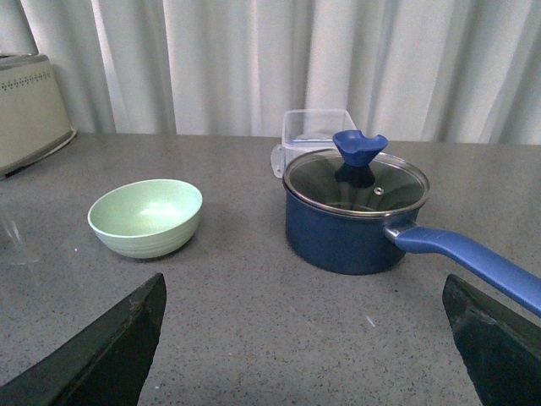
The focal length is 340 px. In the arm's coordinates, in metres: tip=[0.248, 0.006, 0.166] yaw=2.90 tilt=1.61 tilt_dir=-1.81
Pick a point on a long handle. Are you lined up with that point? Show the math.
Long handle: pixel (516, 282)
Going straight down, the gripper lands: below the image
Error right in the image ≈ 0.162 m
Error up in the image ≈ 0.106 m
Image right, in the arm's axes = (cos(yaw), sin(yaw)) = (cos(2.90), sin(2.90)) = (-0.971, 0.239)
Image up, in the arm's axes = (-sin(yaw), cos(yaw)) = (-0.239, -0.971)
Move = error right × image right + error up × image up = 0.162 × (-0.971, 0.239) + 0.106 × (-0.239, -0.971) = (-0.183, -0.064) m
Goal = tip + move = (0.248, 0.006) + (-0.183, -0.064) = (0.065, -0.058) m
Length of the move = √((-0.183)² + (-0.064)²) = 0.194 m
Lined up (within 0.02 m)? 0.194 ≥ 0.02, so no
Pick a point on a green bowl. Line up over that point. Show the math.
Green bowl: pixel (145, 219)
Going straight down, the gripper lands: below the image
Error right in the image ≈ -0.185 m
Error up in the image ≈ 0.318 m
Image right, in the arm's axes = (cos(yaw), sin(yaw)) = (cos(2.90), sin(2.90)) = (-0.971, 0.239)
Image up, in the arm's axes = (-sin(yaw), cos(yaw)) = (-0.239, -0.971)
Move = error right × image right + error up × image up = -0.185 × (-0.971, 0.239) + 0.318 × (-0.239, -0.971) = (0.104, -0.353) m
Goal = tip + move = (0.248, 0.006) + (0.104, -0.353) = (0.352, -0.347) m
Length of the move = √(0.104² + (-0.353)²) = 0.368 m
Lined up before moving (within 0.02 m)? 0.368 ≥ 0.02, so no
